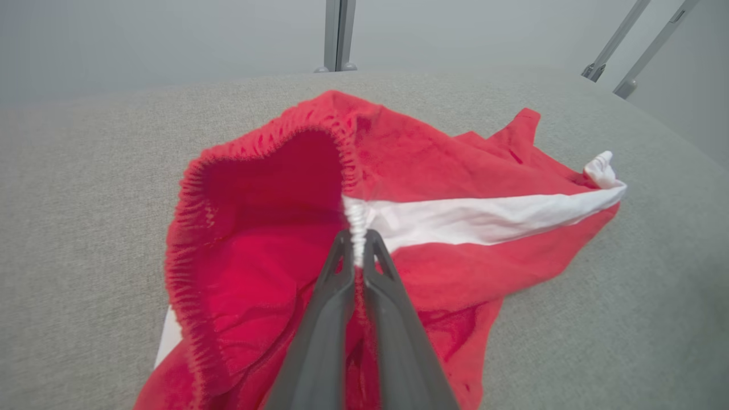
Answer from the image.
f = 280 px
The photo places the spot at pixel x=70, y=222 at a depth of 17 centimetres.
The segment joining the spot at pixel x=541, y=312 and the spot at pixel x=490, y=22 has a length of 82 centimetres.
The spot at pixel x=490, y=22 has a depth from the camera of 72 centimetres.
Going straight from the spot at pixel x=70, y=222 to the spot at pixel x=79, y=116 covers 14 centimetres.
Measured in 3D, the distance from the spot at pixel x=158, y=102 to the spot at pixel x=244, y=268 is 24 centimetres.
